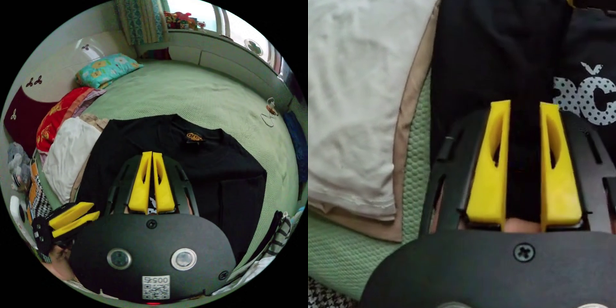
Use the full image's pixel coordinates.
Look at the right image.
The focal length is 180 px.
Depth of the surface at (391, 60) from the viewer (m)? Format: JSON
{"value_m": 0.264}
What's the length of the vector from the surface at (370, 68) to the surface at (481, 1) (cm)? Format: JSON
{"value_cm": 25.2}
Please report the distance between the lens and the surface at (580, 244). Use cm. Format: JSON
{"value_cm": 4.7}
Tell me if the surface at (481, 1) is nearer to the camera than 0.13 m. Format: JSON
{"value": false}
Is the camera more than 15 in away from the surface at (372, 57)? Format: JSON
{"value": false}
